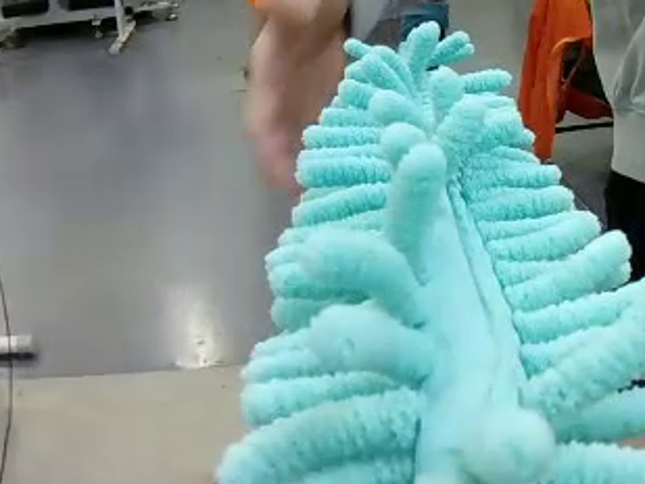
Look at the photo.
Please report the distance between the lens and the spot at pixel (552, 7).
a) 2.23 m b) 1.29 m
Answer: a
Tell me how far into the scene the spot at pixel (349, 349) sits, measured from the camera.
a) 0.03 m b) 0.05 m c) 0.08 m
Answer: c
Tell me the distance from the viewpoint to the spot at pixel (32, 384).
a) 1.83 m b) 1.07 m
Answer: a
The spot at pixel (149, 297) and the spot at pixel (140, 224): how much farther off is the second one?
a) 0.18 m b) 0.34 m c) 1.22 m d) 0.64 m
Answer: b
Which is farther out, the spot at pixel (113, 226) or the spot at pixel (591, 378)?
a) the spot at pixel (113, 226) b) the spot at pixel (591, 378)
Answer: a
